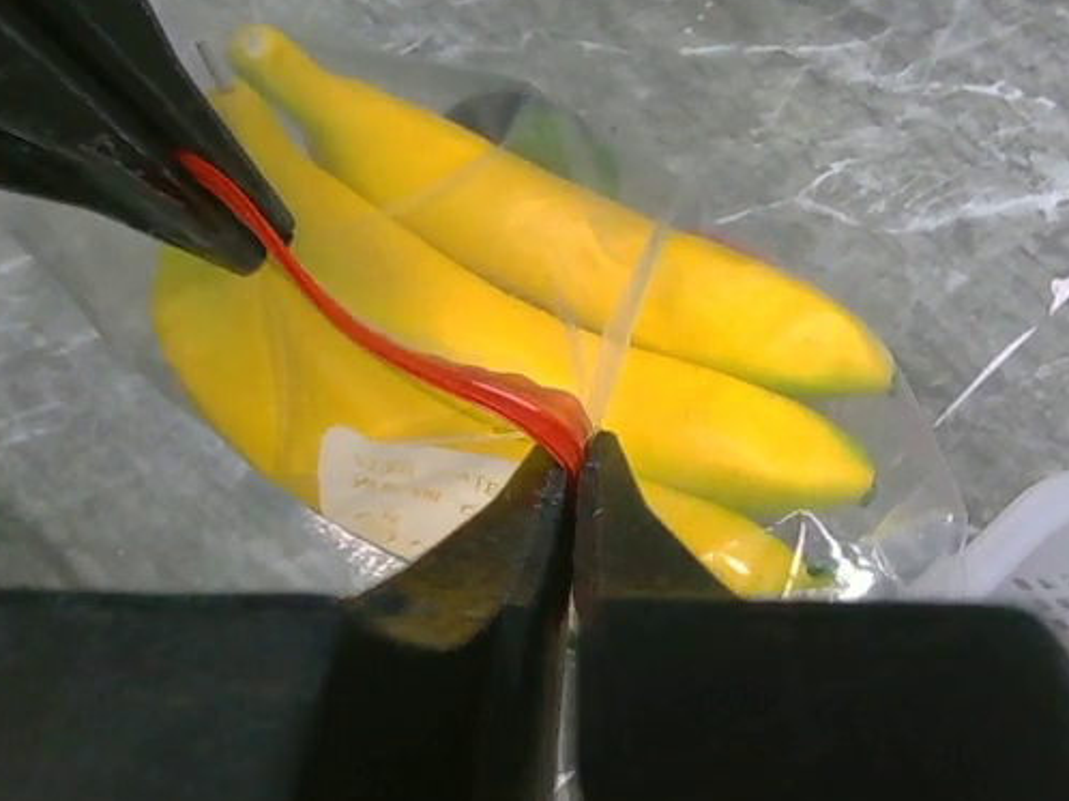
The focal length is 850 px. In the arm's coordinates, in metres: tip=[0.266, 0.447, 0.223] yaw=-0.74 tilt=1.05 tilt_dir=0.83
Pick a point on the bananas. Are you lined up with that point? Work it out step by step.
Bananas: pixel (614, 265)
Spot straight below the gripper: (600, 477)
Gap right in the image: about 0.006 m
Gap up in the image: about 0.044 m
Image right, in the arm's axes = (cos(yaw), sin(yaw)) = (cos(-0.74), sin(-0.74)) = (0.738, -0.674)
Image up, in the arm's axes = (-sin(yaw), cos(yaw)) = (0.674, 0.738)
Move = gap right * image right + gap up * image up = 0.006 * (0.738, -0.674) + 0.044 * (0.674, 0.738) = (0.034, 0.028) m
Target = tip + move = (0.266, 0.447) + (0.034, 0.028) = (0.300, 0.475) m
Length of the move = sqrt(0.034^2 + 0.028^2) = 0.044 m
Lined up (within 0.02 m)? 0.044 >= 0.02, so no
